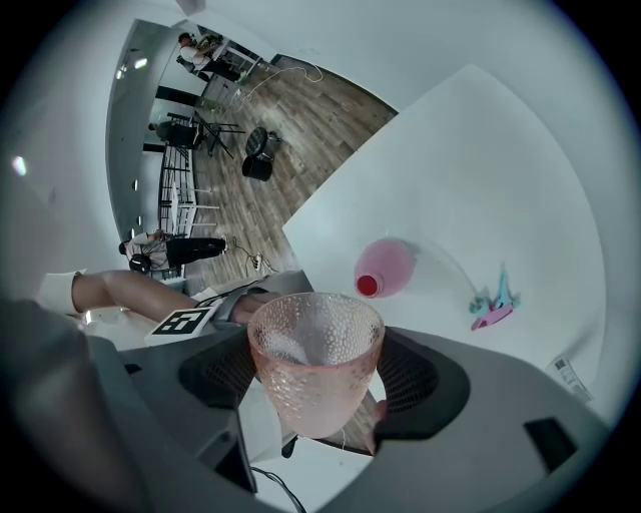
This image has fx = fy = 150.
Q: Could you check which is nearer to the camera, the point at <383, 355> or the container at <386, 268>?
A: Pretty sure it's the point at <383, 355>.
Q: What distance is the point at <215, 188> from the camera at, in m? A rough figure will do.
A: Its depth is about 2.51 meters.
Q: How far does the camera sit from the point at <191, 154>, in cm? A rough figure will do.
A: About 323 centimeters.
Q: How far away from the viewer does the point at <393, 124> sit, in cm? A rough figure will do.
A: Depth: 22 centimeters.
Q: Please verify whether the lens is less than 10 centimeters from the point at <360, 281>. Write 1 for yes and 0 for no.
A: 0
